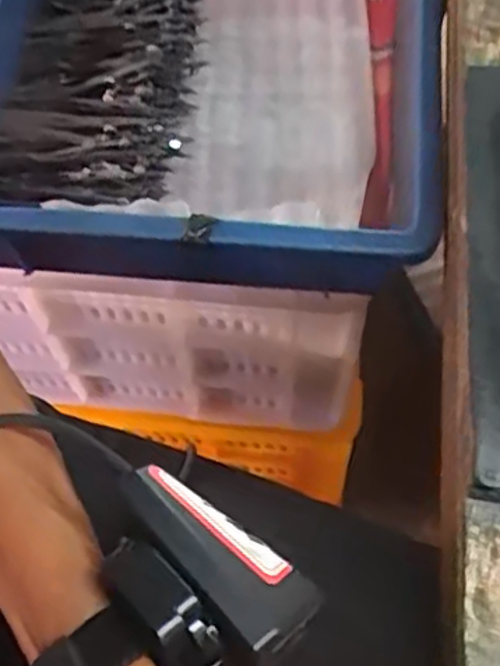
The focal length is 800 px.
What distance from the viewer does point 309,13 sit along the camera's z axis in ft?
1.870

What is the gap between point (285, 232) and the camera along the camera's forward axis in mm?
415

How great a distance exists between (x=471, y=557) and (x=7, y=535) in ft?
0.553

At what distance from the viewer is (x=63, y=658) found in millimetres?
228

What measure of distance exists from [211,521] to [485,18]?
314 mm

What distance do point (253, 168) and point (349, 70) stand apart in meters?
0.111

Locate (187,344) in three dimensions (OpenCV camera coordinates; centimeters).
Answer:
(-4.8, 0.9, 61.2)

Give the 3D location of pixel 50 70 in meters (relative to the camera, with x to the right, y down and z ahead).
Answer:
(-0.131, -0.173, 0.523)

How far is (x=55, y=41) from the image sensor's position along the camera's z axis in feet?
1.750

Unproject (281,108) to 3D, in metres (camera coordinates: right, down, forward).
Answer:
(0.020, -0.148, 0.531)

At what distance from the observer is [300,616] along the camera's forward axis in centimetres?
23.2

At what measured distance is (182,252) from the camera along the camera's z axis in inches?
17.04

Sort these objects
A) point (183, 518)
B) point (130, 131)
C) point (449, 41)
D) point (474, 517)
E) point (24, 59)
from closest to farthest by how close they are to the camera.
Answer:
point (183, 518) → point (474, 517) → point (449, 41) → point (130, 131) → point (24, 59)

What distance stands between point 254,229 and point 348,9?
0.239 meters

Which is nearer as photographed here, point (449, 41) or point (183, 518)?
point (183, 518)

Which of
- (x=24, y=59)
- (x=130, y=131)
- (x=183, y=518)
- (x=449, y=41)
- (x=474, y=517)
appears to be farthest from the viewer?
(x=24, y=59)

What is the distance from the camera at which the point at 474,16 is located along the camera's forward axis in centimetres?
42.7

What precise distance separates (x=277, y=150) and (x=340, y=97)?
66 millimetres

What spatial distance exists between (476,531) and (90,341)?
1.259ft

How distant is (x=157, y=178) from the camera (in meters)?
0.486

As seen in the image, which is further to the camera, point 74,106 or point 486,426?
point 74,106

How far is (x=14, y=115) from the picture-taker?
1.629 ft

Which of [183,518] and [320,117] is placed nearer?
[183,518]
